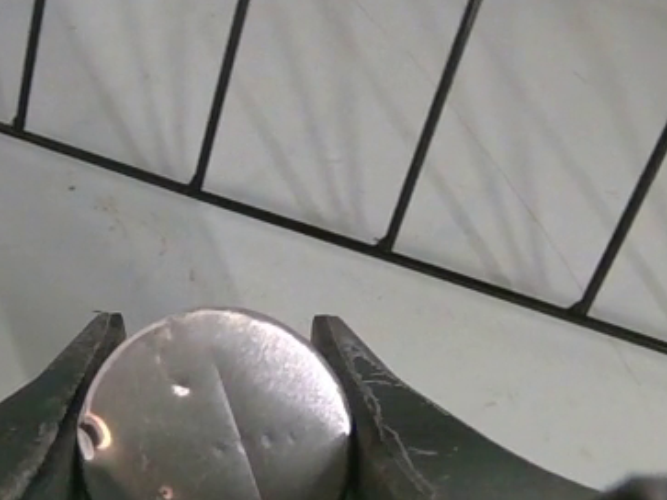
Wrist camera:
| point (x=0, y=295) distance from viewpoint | 12.8 inches |
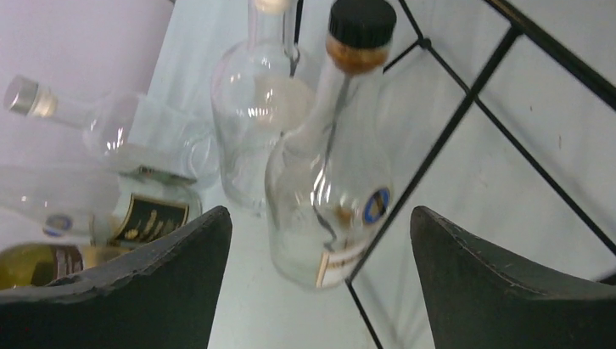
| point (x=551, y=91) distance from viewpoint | 11.7 inches |
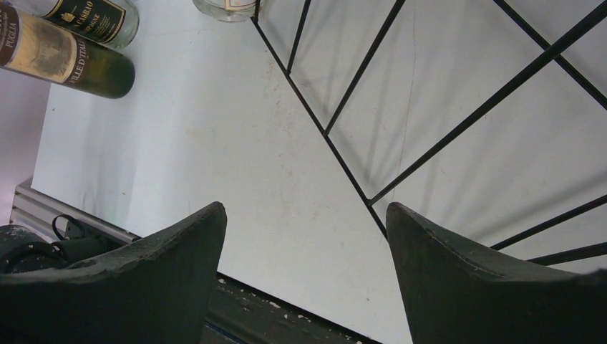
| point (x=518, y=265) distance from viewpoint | 2.8 inches |
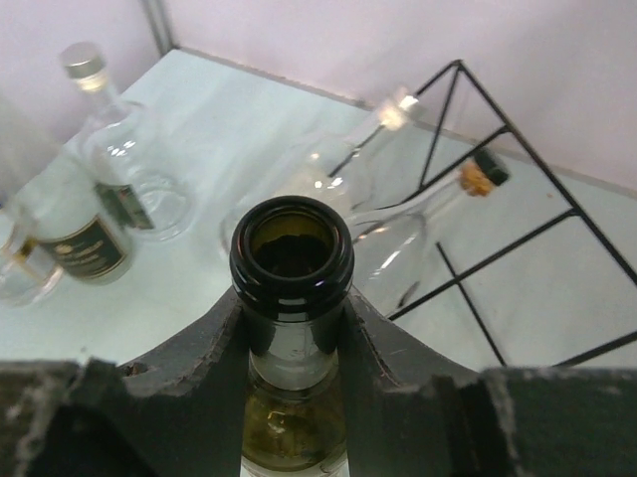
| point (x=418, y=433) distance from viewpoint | 2.0 inches |
